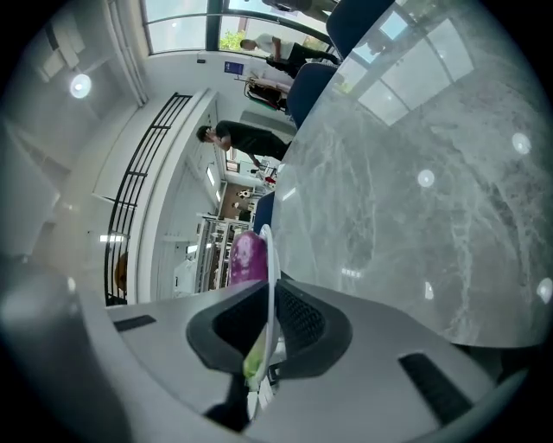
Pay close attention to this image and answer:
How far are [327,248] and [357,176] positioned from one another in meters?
0.157

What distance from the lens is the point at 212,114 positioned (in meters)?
3.224

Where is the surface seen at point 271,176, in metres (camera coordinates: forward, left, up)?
(5.413, 0.136, 1.764)

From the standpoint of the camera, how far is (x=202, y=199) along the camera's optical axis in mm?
4608

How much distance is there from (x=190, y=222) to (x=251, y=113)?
390.8 centimetres

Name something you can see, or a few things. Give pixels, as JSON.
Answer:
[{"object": "eggplant", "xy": [245, 258]}]

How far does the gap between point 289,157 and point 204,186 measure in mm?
4497

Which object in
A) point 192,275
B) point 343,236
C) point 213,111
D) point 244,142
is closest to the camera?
point 343,236

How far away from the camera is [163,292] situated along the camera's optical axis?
8.311 feet

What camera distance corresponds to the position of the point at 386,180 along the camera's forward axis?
15.6 cm

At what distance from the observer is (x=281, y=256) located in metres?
0.518

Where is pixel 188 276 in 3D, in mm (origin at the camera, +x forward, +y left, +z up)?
(1915, 1498, -1027)

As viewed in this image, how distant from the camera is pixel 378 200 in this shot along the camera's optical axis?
167 mm

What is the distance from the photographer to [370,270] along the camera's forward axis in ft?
0.516

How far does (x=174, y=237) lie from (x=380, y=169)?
12.059 feet

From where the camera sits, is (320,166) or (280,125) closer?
(320,166)

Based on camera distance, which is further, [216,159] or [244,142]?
[216,159]

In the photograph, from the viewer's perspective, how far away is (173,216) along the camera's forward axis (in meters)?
2.838
